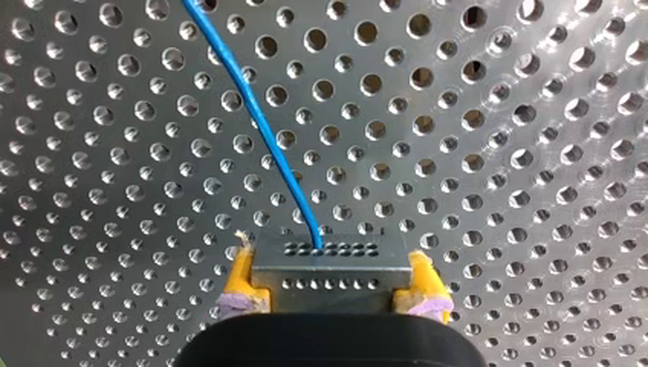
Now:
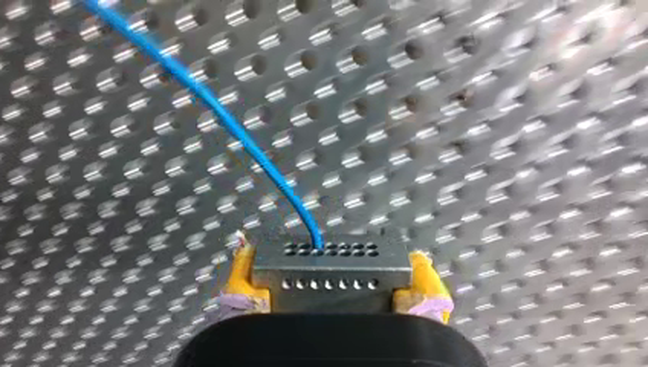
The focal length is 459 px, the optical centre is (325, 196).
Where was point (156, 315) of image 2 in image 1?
hidden
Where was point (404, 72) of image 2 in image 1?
out of view
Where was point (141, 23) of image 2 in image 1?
out of view
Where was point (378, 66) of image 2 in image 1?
out of view
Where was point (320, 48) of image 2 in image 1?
out of view
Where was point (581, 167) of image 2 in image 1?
out of view
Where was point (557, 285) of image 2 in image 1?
out of view
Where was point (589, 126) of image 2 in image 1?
out of view
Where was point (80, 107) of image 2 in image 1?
[174, 32]
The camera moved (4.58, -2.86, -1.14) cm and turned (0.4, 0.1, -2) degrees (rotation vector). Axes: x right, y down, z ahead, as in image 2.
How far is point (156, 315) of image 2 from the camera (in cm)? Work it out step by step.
Match in image 1: hidden, so can't triangulate
Estimated depth ~ 25.2 cm
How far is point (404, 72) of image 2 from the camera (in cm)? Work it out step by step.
Match in image 1: out of view, so can't triangulate
Estimated depth ~ 17.4 cm
